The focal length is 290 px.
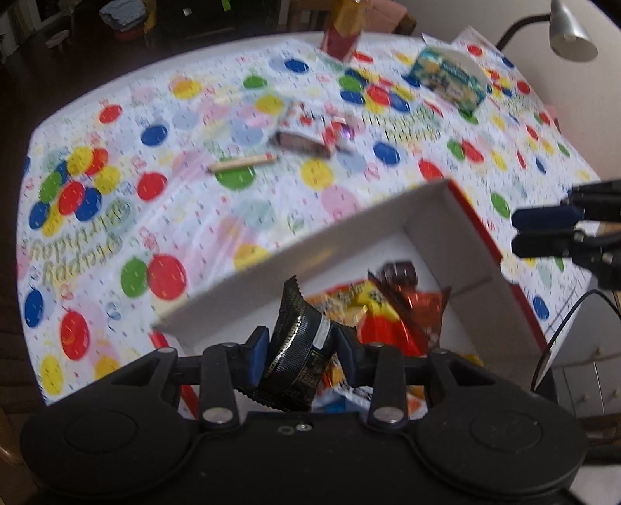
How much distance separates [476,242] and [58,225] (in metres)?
0.470

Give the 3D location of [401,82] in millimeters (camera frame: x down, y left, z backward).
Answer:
(-355, -190, -464)

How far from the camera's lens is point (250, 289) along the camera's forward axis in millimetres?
209

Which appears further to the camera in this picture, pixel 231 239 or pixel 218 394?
pixel 231 239

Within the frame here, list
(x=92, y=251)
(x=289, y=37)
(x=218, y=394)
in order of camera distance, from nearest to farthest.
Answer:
(x=218, y=394) < (x=92, y=251) < (x=289, y=37)

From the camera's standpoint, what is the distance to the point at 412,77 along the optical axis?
47.6 centimetres

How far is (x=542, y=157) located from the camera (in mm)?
506

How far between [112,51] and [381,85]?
2.272 metres

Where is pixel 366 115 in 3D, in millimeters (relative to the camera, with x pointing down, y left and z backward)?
(-232, -97, -402)

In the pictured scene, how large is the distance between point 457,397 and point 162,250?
0.951 ft

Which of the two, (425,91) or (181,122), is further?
(425,91)

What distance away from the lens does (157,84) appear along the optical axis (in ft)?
1.184

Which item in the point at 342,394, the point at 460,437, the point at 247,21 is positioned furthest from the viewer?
the point at 247,21

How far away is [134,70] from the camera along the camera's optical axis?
1305 mm

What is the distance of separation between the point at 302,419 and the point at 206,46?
2145 mm

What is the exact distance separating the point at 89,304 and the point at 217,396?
0.266m

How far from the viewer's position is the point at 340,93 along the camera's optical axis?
412 mm

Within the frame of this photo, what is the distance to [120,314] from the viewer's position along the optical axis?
24.6 centimetres

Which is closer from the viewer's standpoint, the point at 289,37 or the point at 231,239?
the point at 231,239

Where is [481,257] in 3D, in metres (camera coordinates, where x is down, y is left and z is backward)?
(-0.006, -0.172, -0.244)

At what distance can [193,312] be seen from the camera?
0.586 ft

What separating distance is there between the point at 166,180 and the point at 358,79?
0.372 metres

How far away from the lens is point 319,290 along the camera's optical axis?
11.54 inches
